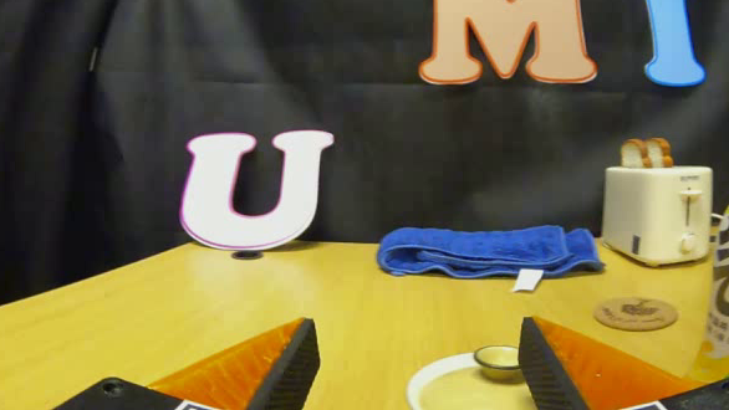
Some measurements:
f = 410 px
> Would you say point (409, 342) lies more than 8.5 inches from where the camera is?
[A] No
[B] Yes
[B] Yes
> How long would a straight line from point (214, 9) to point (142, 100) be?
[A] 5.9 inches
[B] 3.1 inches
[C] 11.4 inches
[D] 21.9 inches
[C] 11.4 inches
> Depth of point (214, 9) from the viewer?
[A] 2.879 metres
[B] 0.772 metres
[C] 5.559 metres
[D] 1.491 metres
[B] 0.772 metres
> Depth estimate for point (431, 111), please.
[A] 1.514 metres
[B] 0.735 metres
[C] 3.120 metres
[B] 0.735 metres
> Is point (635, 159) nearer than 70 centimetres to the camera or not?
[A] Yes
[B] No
[A] Yes
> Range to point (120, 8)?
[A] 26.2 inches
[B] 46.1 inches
[A] 26.2 inches
